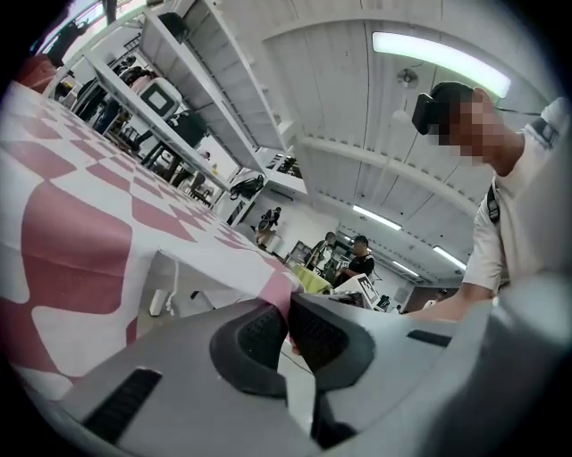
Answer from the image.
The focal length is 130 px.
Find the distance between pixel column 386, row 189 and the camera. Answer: 2.37 m
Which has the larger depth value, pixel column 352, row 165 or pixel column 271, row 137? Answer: pixel column 352, row 165
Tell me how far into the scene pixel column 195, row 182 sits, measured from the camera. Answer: 1.91 m
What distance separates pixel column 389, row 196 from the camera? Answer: 2.48 m
